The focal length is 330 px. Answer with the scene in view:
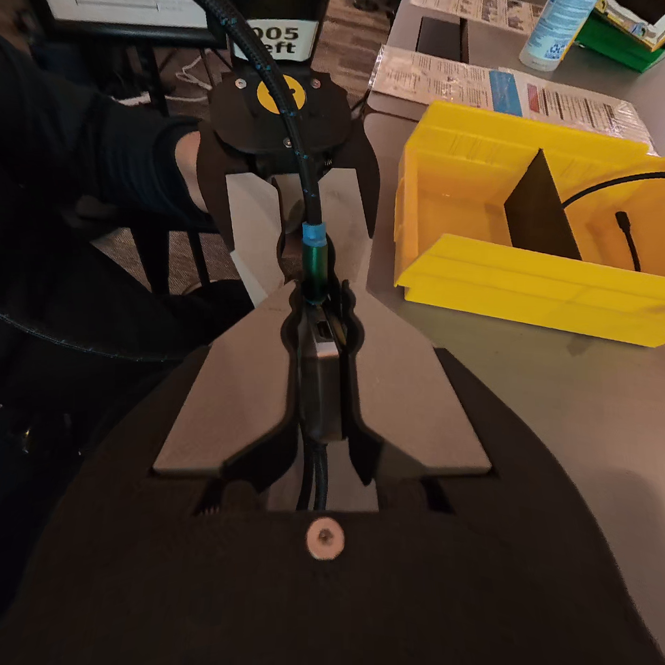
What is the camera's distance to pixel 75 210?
1.309 ft

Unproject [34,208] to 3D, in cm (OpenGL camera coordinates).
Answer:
(-26.2, 11.0, -27.2)

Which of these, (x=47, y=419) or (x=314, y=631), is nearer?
(x=314, y=631)

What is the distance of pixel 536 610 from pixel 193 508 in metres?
0.053

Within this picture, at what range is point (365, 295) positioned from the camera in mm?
121

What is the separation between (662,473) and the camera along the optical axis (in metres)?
0.287

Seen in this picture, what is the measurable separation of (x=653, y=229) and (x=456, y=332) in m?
0.266

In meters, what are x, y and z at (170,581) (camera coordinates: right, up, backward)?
(-0.023, -0.034, -0.047)

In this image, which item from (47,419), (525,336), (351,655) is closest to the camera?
(351,655)

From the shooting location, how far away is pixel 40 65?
1350mm

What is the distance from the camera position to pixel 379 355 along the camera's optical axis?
0.306 ft

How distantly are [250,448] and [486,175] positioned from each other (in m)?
0.444

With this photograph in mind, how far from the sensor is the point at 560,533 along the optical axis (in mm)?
57

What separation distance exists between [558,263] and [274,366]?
0.832 ft

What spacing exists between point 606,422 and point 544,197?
0.747 feet

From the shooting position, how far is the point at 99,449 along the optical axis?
0.066 m

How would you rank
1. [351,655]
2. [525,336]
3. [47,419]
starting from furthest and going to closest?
[525,336]
[47,419]
[351,655]

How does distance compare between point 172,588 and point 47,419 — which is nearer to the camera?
point 172,588

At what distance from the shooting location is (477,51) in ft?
2.291

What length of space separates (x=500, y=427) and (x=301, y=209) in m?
0.164

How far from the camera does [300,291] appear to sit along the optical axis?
0.127 metres

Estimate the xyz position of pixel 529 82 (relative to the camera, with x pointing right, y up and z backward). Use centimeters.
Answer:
(39.7, 50.9, -64.5)
